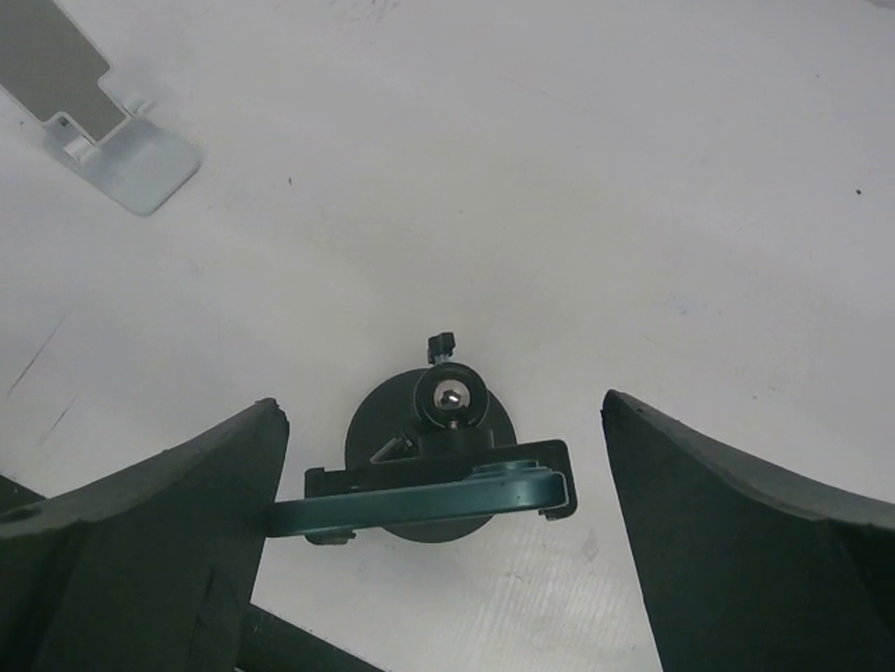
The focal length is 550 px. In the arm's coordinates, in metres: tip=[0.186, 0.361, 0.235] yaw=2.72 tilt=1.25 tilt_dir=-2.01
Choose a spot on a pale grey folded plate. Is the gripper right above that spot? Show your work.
Pale grey folded plate: at (98, 126)
Spot straight below the gripper: (439, 440)
Error right in the image ≈ -0.235 m
Error up in the image ≈ 0.236 m
Image right, in the arm's axes = (cos(yaw), sin(yaw)) = (cos(2.72), sin(2.72)) = (-0.912, 0.409)
Image up, in the arm's axes = (-sin(yaw), cos(yaw)) = (-0.409, -0.912)
Move = error right * image right + error up * image up = -0.235 * (-0.912, 0.409) + 0.236 * (-0.409, -0.912) = (0.118, -0.311) m
New position = tip + move = (0.186, 0.361) + (0.118, -0.311) = (0.304, 0.050) m
Length of the move = sqrt(0.118^2 + (-0.311)^2) = 0.333 m
Lined up (within 0.02 m)? 0.333 >= 0.02, so no
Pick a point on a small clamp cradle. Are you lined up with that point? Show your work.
Small clamp cradle: at (431, 454)
Spot straight below the gripper: (439, 440)
Error right in the image ≈ -0.002 m
Error up in the image ≈ -0.004 m
Image right, in the arm's axes = (cos(yaw), sin(yaw)) = (cos(2.72), sin(2.72)) = (-0.912, 0.409)
Image up, in the arm's axes = (-sin(yaw), cos(yaw)) = (-0.409, -0.912)
Move = error right * image right + error up * image up = -0.002 * (-0.912, 0.409) + (-0.004) * (-0.409, -0.912) = (0.003, 0.003) m
New position = tip + move = (0.186, 0.361) + (0.003, 0.003) = (0.189, 0.364) m
Length of the move = sqrt(0.003^2 + 0.003^2) = 0.004 m
Lined up (within 0.02 m)? 0.004 < 0.02, so yes
